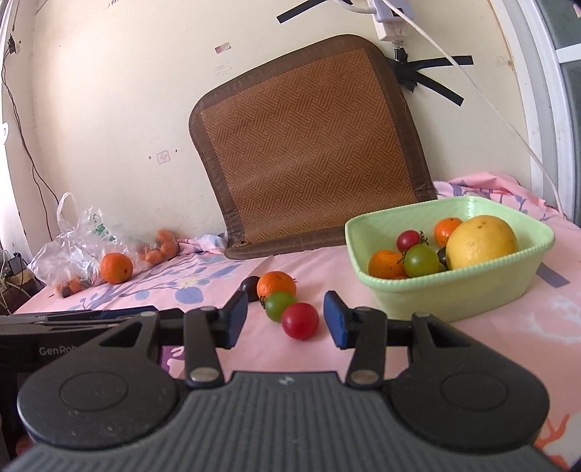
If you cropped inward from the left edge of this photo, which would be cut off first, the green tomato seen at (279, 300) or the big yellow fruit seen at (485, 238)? the green tomato
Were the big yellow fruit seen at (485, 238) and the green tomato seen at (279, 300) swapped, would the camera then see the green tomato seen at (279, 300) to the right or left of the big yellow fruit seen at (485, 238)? right
